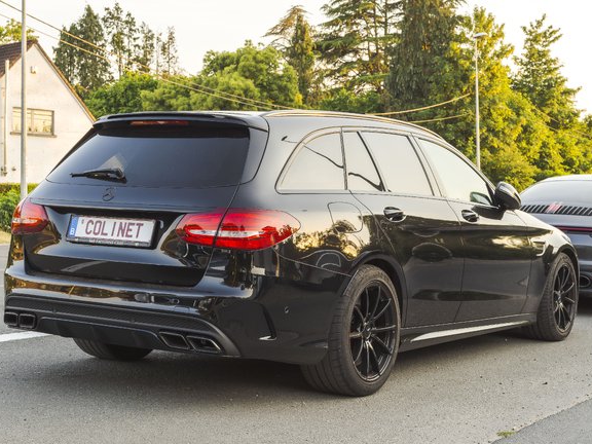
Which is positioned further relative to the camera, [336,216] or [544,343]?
[544,343]

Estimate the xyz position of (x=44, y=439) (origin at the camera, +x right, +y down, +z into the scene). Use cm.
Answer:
(-116, 100, 353)

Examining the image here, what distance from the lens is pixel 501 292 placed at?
573 cm

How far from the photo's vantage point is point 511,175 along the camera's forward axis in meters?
47.2

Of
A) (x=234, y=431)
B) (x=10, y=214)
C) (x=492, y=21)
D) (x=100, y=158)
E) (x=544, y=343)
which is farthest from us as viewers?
(x=492, y=21)

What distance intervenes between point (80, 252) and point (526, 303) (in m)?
3.67

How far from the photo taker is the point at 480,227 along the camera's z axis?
552 centimetres

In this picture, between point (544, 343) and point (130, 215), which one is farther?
point (544, 343)

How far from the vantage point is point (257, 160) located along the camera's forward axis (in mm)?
4072

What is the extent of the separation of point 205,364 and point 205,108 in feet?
156

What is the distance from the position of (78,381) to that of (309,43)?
64378mm

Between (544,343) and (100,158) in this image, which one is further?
(544,343)

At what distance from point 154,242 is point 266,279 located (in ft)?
2.00

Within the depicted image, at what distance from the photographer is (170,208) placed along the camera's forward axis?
3930 mm

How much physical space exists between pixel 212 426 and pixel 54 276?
1.21m

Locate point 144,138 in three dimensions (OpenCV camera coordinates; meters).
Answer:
(-0.87, -0.48, 4.40)

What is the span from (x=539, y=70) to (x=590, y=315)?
6078 centimetres

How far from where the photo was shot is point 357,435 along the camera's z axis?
3.75 m

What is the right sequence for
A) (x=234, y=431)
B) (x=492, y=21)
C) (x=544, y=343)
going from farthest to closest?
(x=492, y=21)
(x=544, y=343)
(x=234, y=431)

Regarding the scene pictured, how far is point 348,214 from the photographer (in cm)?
436

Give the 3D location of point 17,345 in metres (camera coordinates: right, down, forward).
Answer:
(-2.07, 0.92, 5.69)

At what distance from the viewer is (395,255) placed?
4619mm

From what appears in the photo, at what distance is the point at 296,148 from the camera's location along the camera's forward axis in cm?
434
